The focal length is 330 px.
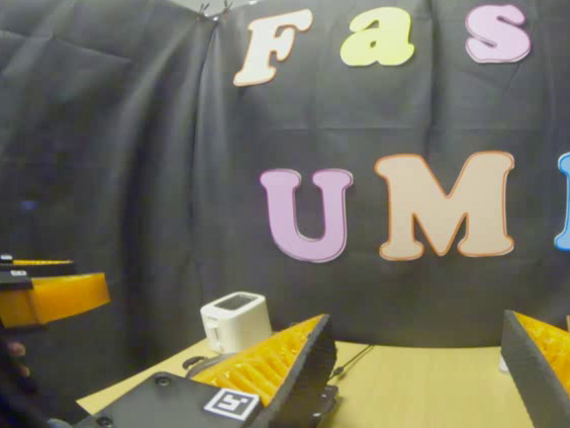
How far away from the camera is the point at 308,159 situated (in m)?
0.955

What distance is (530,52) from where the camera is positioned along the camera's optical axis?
592mm

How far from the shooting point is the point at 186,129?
1.135 m

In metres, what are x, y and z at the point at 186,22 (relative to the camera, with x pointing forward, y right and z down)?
(1.069, -0.492, -0.812)

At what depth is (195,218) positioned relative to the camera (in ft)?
3.880

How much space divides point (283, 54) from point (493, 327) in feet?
3.850

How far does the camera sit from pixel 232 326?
0.831 metres

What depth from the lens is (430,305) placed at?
81.5 cm

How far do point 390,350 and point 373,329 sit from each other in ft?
0.360

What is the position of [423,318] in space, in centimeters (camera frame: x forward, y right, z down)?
(82.7, 37.1, 35.0)

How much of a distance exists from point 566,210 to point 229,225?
104.7 centimetres

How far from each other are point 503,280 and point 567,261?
0.631 feet

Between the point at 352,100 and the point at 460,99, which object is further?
the point at 352,100

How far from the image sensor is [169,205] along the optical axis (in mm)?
1173

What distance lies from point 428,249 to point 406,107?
0.449 m

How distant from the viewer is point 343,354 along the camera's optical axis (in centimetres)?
82.2

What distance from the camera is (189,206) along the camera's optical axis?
1.179 meters

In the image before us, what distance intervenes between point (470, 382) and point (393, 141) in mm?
737

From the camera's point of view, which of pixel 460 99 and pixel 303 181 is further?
pixel 303 181

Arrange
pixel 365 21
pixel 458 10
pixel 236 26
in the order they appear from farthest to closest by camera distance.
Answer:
pixel 236 26 → pixel 365 21 → pixel 458 10

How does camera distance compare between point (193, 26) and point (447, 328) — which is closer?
point (447, 328)

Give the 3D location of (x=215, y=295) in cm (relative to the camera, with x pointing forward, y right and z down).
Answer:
(120.4, -28.7, 34.7)

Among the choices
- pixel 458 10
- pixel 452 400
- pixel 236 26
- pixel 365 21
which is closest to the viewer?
pixel 452 400
